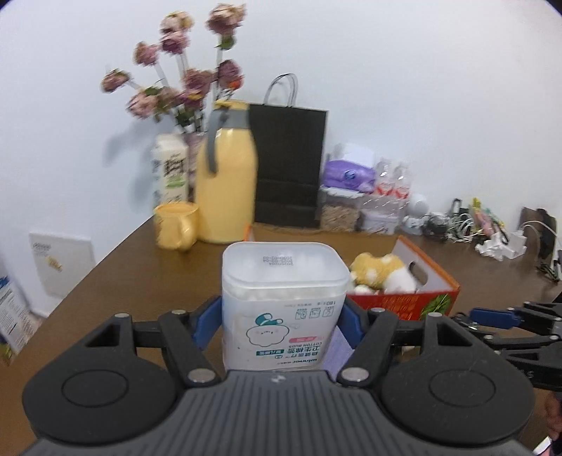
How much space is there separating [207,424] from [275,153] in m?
0.664

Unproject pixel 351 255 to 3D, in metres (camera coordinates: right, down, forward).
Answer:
(0.152, 0.043, 0.537)

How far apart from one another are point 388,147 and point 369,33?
1.289 feet

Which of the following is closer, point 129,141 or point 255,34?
point 255,34

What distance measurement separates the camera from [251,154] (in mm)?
550

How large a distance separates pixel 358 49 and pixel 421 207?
0.547 meters

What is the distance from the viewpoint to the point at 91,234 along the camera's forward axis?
32.26 inches

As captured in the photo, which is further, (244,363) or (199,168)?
(199,168)

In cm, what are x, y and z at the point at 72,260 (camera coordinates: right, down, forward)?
(-86.5, 10.7, 84.3)

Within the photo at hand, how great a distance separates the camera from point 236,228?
22.64 inches

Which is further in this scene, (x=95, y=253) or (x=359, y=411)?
(x=95, y=253)

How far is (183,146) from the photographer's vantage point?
601 mm

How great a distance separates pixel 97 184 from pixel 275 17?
32.14 inches

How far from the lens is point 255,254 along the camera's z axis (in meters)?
0.123

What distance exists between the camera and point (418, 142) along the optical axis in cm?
74.9

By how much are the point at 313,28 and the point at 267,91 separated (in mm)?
264

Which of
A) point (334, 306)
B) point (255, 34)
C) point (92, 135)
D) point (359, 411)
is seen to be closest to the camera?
point (359, 411)

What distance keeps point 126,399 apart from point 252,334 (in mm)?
75

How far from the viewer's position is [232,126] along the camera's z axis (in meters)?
0.510

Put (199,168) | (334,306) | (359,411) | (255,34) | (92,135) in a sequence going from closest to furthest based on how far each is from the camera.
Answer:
(359,411) → (334,306) → (199,168) → (255,34) → (92,135)

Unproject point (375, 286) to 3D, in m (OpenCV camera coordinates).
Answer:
(0.167, 0.089, 0.428)

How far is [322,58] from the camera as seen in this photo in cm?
65.2

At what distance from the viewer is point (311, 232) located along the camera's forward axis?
51.8 centimetres
